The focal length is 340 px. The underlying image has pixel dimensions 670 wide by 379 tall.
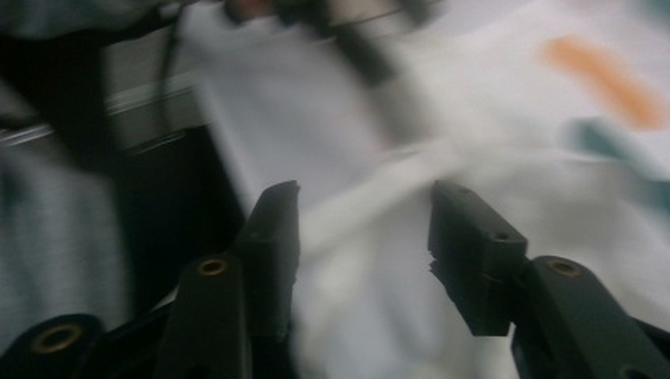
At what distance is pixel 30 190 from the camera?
24.0 centimetres

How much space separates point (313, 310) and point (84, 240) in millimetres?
163

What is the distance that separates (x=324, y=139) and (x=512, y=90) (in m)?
0.143

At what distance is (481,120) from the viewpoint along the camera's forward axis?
238 millimetres

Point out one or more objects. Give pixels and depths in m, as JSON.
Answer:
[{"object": "pale strap", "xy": [367, 209], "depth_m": 0.222}]

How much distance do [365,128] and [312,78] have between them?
0.071 m

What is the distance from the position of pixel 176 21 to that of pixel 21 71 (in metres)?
0.132

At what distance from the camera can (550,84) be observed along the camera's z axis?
0.256m

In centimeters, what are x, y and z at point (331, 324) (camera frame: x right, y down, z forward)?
(-0.2, 7.4, 18.6)

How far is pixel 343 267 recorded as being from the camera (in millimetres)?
203

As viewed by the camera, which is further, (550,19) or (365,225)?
(550,19)

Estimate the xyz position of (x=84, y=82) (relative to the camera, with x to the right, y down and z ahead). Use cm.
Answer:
(-20.9, -8.9, 28.4)

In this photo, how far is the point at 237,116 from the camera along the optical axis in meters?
0.266

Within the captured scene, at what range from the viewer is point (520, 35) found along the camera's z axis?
0.284m

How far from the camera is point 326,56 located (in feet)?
1.005

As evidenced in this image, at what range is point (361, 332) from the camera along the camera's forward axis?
18.4cm

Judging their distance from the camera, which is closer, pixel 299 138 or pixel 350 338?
pixel 350 338

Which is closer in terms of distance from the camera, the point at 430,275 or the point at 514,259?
the point at 514,259
